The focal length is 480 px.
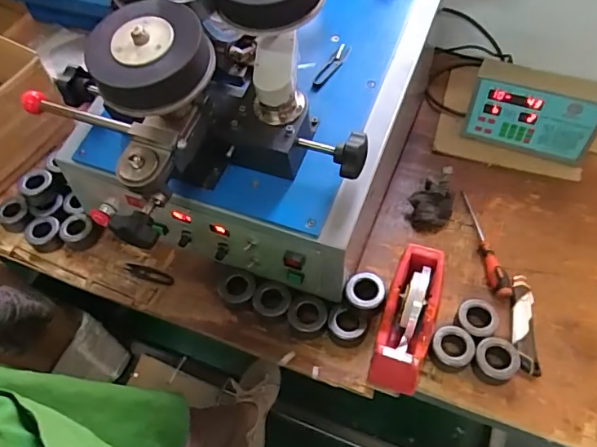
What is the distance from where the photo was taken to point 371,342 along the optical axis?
0.757 m

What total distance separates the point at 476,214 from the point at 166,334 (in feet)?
3.113

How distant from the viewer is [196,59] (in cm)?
51.8

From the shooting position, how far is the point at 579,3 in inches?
36.27

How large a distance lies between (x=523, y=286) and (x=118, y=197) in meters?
0.678

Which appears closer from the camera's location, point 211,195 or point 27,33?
point 211,195

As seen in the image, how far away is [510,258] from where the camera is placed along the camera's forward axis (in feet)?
2.732

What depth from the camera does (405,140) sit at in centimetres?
101.5

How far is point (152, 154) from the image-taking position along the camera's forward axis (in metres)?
0.603

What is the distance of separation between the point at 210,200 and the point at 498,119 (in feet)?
1.893

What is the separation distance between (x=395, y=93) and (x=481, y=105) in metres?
0.252

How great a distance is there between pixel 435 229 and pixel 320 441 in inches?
27.12

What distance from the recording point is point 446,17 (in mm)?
1042

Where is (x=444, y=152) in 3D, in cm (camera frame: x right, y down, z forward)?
(29.2, -14.1, 96.5)

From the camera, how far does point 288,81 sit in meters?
0.623

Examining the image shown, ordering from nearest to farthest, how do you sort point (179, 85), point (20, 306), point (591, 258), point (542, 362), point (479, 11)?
point (179, 85) < point (20, 306) < point (542, 362) < point (591, 258) < point (479, 11)

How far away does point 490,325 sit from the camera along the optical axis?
2.359 feet

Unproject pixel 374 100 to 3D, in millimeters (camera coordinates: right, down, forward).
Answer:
(120, -193, 761)

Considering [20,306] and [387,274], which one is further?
[387,274]

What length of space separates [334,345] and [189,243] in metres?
0.285

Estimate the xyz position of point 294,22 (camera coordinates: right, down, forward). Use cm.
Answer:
(-0.4, -23.6, 56.8)

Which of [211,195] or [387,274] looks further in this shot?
[387,274]

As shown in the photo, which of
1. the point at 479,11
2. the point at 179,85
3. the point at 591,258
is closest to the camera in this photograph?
the point at 179,85
